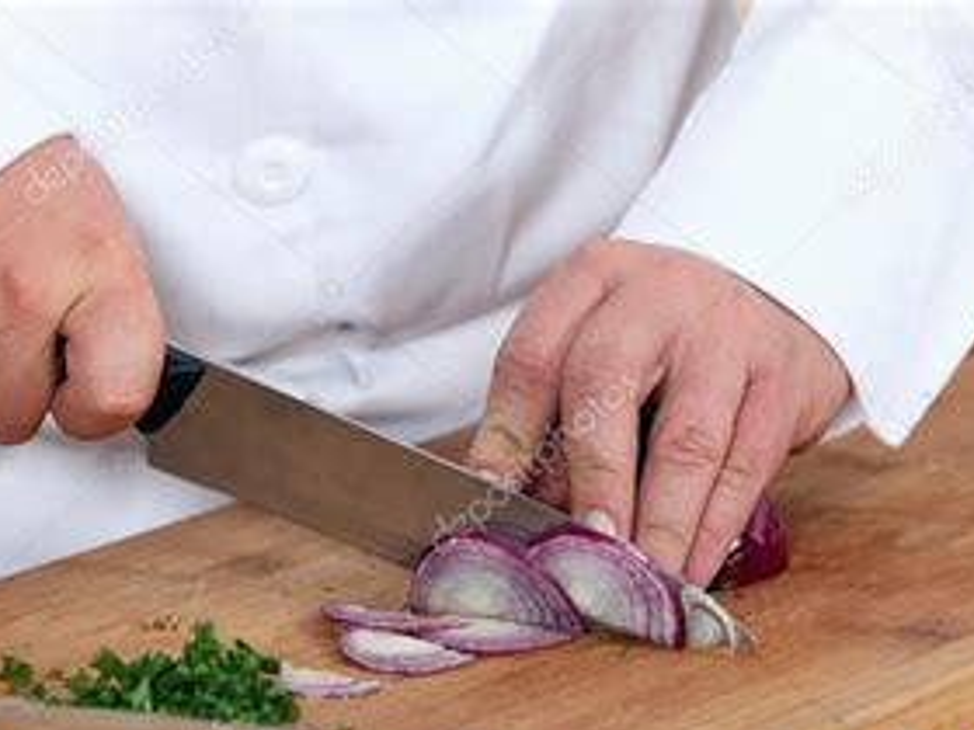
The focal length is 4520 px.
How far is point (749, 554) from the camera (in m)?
1.424
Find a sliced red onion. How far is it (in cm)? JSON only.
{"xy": [488, 585], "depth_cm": 137.0}
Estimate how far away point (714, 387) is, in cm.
142.6
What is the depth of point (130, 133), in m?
1.486
